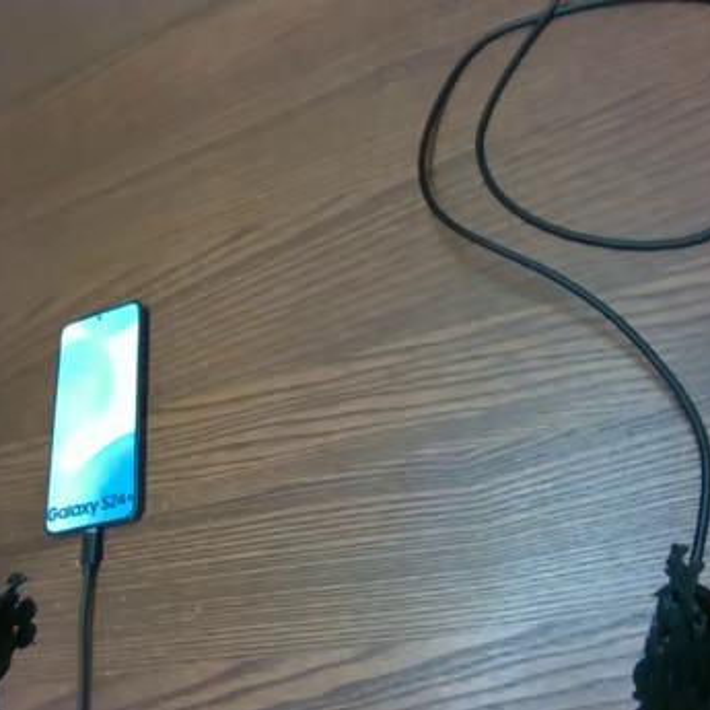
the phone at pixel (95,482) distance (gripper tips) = 37.6 centimetres
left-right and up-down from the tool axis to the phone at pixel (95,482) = left 15.7 centimetres and down 17.7 centimetres
